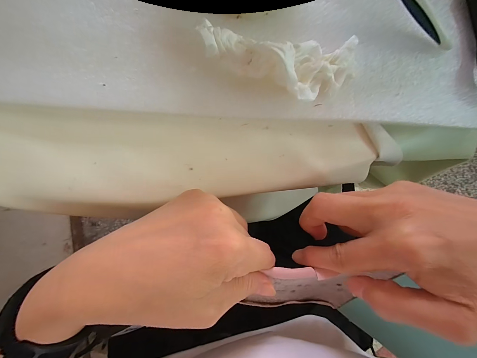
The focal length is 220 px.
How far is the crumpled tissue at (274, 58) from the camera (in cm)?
15.2
